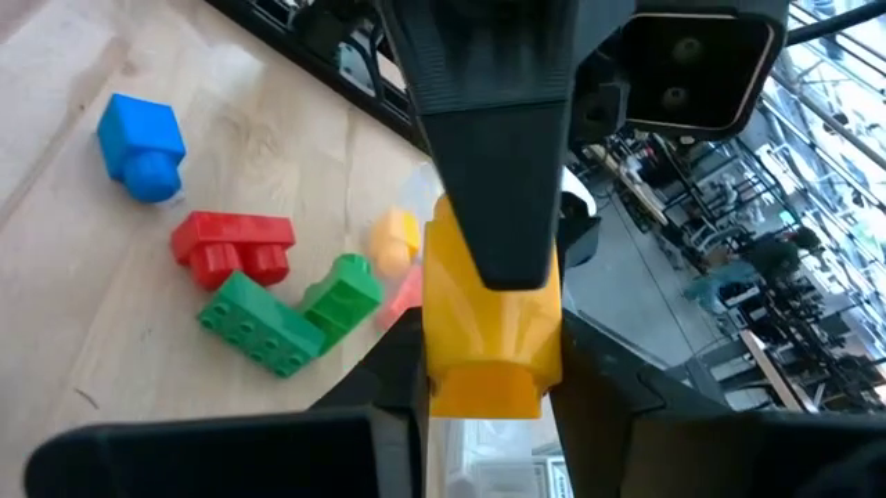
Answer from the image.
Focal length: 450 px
1. Quick check: width of the green brick located at (x=244, y=316)? Roughly is fine.
That'd be about 3 centimetres.
2. What is the real-world size of the green brick located at (x=244, y=316) at its longest? Roughly is fine.
Maybe 6 centimetres.
3. Camera-to-green brick located at (x=244, y=316) range? Roughly is fine.
The camera is 24 centimetres from the green brick located at (x=244, y=316).
